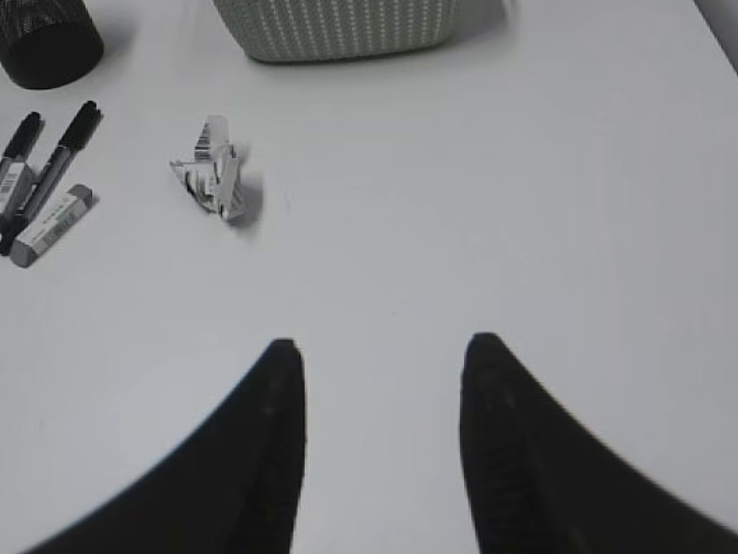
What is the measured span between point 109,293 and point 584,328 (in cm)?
26.7

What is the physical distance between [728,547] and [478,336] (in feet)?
0.98

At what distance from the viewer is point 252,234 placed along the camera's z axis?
16.49 inches

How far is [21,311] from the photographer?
402 mm

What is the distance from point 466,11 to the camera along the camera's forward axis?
528 millimetres

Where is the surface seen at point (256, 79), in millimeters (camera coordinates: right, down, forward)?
(-83, -146, 504)

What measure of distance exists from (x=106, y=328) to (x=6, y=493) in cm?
9.3

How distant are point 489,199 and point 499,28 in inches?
6.73

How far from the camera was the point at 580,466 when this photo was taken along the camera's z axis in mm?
80

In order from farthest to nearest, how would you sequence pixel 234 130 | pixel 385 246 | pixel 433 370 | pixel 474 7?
pixel 474 7 → pixel 234 130 → pixel 385 246 → pixel 433 370

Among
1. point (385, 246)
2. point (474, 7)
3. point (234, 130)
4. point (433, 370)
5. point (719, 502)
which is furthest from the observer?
point (474, 7)

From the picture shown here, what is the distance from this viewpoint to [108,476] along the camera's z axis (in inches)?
13.42

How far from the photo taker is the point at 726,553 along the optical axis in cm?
6.2

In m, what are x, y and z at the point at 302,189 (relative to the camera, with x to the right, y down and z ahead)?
(-0.042, -0.056, 0.436)

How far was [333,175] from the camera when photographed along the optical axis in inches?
17.31

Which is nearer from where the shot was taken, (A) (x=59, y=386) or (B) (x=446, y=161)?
(A) (x=59, y=386)

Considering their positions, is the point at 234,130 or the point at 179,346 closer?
the point at 179,346

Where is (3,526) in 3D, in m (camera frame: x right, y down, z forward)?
(-0.169, 0.116, 0.332)

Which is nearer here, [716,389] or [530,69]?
[716,389]

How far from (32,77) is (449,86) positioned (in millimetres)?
305

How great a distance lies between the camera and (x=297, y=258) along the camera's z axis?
1.329 feet

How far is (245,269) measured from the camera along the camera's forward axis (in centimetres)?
40.4

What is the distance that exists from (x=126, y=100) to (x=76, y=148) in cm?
5.6
